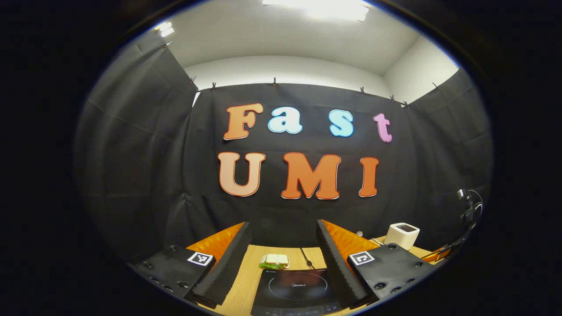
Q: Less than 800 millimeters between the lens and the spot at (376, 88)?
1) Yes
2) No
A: 2
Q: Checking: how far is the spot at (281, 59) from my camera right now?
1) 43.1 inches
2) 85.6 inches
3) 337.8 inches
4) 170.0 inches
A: 2
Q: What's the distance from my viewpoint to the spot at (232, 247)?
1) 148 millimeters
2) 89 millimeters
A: 2
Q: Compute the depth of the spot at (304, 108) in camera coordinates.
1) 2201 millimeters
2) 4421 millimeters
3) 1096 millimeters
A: 3
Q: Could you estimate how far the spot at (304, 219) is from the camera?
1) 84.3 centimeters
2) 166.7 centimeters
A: 1
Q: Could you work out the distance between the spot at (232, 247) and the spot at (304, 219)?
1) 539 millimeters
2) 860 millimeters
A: 2
